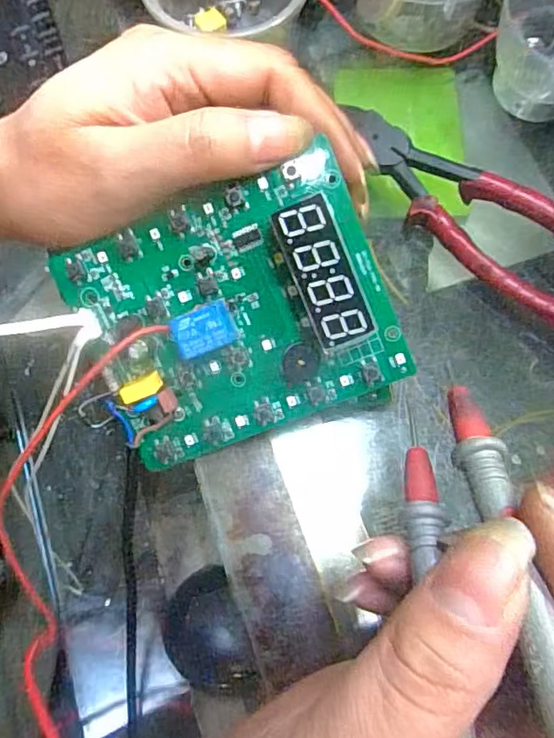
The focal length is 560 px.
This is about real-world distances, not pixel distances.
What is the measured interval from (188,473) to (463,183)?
0.734ft

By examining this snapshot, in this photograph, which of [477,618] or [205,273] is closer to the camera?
[477,618]

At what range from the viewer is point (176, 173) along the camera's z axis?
0.606 feet

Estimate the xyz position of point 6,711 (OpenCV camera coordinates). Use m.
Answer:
(-0.205, 0.259, 0.422)

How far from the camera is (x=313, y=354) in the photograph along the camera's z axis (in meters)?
0.211

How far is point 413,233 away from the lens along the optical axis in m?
0.291

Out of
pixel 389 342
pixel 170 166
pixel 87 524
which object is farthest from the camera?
pixel 87 524

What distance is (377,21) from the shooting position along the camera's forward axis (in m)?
0.288

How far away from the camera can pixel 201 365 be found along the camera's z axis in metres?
0.215

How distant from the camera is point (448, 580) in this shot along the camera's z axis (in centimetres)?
12.1

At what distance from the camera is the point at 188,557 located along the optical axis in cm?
32.9

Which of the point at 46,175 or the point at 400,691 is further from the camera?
the point at 46,175

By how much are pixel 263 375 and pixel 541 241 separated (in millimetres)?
178

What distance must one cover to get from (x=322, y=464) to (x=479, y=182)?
0.967ft

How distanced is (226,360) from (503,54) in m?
0.203

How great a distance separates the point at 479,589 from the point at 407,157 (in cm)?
19.9

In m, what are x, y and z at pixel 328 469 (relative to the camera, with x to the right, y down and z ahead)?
(0.045, 0.087, 0.483)

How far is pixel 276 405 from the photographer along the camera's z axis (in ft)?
0.710

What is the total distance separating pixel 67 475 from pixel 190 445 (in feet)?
0.528

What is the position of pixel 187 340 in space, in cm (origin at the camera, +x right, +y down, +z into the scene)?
(-3.2, -1.0, 19.8)

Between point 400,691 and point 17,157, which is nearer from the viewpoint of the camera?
point 400,691

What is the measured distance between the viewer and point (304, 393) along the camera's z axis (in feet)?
0.703

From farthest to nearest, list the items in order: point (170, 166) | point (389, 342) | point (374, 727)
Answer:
point (389, 342) → point (170, 166) → point (374, 727)
